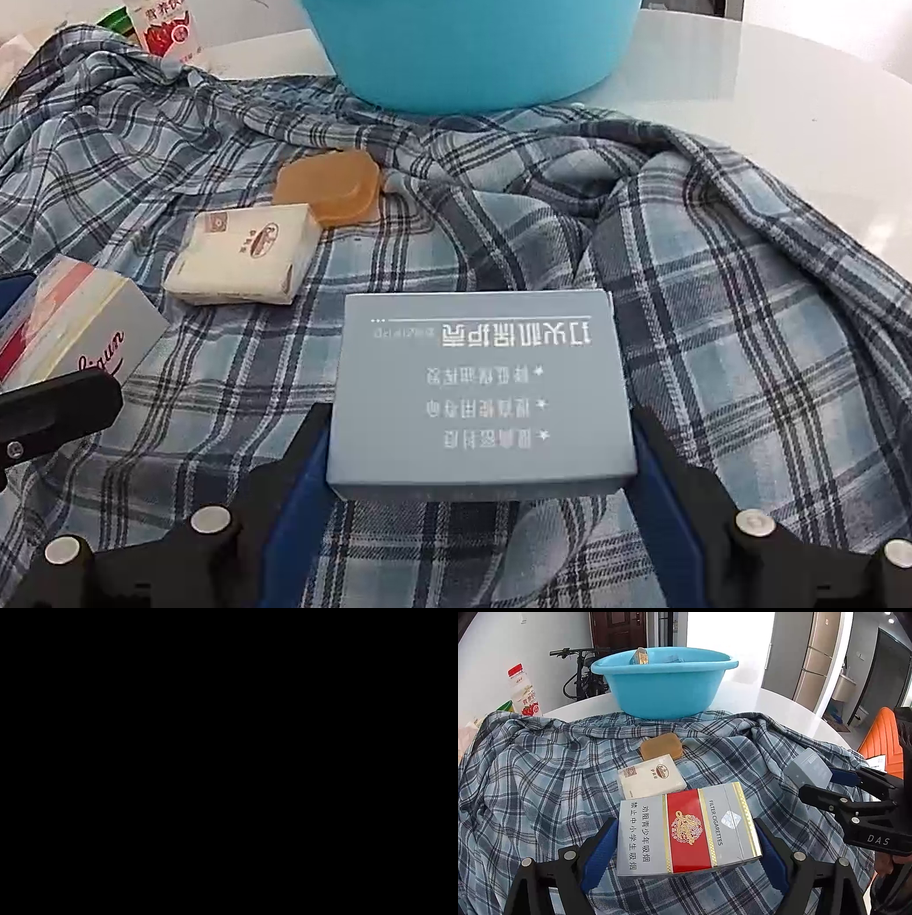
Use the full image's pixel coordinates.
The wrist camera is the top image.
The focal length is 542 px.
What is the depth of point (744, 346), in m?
0.188
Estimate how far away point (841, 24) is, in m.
1.199
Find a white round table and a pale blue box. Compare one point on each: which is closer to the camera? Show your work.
White round table: pixel (876, 145), depth: about 28.5 cm
Pale blue box: pixel (481, 390), depth: about 10.9 cm
Depths: 10.9 < 28.5
Answer: pale blue box
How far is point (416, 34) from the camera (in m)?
0.271
